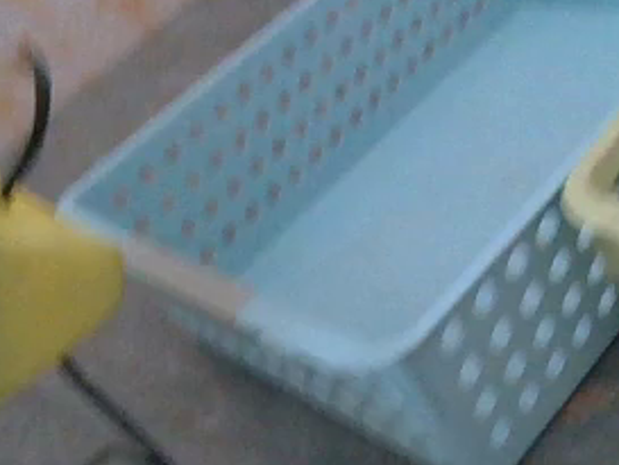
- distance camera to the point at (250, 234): 0.43 m
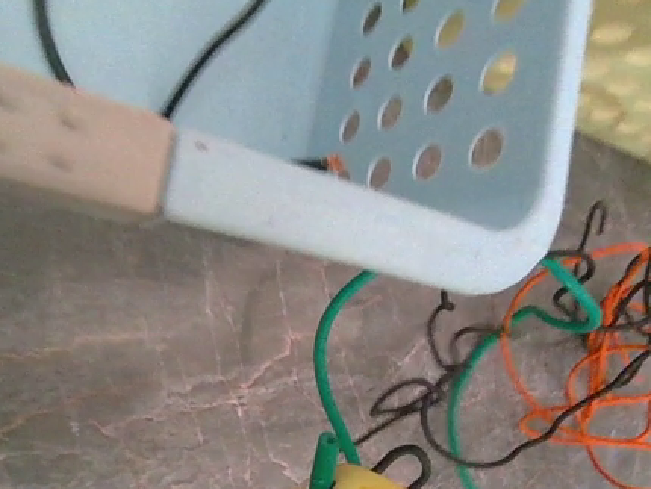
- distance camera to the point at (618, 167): 0.25 m
